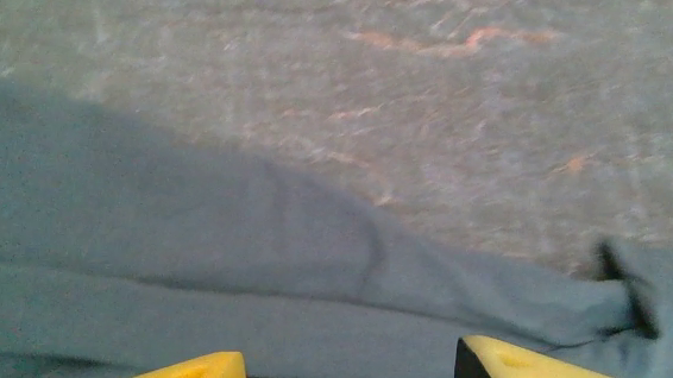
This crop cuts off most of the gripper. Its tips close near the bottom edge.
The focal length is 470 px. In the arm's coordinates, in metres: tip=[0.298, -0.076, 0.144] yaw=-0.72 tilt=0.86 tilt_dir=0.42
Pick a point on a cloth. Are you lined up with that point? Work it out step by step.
Cloth: pixel (133, 250)
Where the gripper would land if lowered straight down: (224, 349)
Gap right in the image ≈ -0.043 m
Gap up in the image ≈ 0.042 m
Image right, in the arm's axes = (cos(yaw), sin(yaw)) = (cos(-0.72), sin(-0.72)) = (0.752, -0.659)
Image up, in the arm's axes = (-sin(yaw), cos(yaw)) = (0.659, 0.752)
Move = gap right * image right + gap up * image up = -0.043 * (0.752, -0.659) + 0.042 * (0.659, 0.752) = (-0.005, 0.060) m
Target = tip + move = (0.298, -0.076) + (-0.005, 0.060) = (0.293, -0.016) m
Distance to move = sqrt((-0.005)^2 + 0.060^2) = 0.060 m
Lined up (within 0.02 m)? 0.060 >= 0.02, so no
